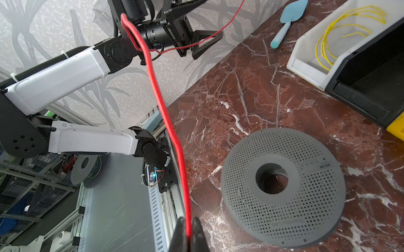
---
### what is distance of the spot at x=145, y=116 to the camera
Somewhere near 80.9 centimeters.

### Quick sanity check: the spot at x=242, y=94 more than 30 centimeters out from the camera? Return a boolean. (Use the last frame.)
true

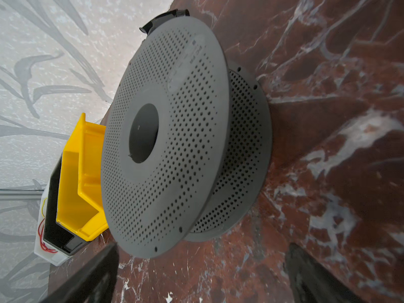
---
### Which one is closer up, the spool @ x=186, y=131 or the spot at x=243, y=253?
That would be the spool @ x=186, y=131.

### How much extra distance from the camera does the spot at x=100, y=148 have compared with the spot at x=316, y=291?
The spot at x=100, y=148 is 21.7 centimeters farther back.

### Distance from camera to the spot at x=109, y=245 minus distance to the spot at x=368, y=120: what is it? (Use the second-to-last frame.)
About 16.3 centimeters.

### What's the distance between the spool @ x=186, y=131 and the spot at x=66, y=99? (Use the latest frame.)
They're about 47.8 centimeters apart.

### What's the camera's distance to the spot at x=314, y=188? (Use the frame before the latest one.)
Roughly 28.1 centimeters from the viewpoint.

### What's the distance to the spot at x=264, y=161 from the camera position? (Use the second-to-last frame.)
The camera is 33.8 centimeters from the spot at x=264, y=161.

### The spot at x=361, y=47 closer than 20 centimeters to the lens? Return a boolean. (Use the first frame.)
false

